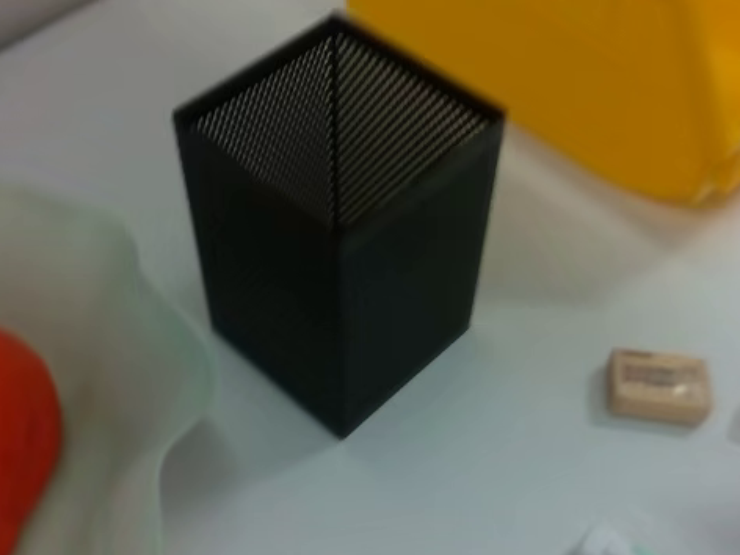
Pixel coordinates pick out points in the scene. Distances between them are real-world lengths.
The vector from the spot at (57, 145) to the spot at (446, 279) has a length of 20.7 centimeters.
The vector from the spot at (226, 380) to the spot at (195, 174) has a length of 9.3 centimeters.
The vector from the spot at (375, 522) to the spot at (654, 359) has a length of 11.7 centimeters.
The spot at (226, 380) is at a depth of 35.1 centimeters.
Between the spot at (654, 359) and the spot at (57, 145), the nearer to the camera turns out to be the spot at (654, 359).
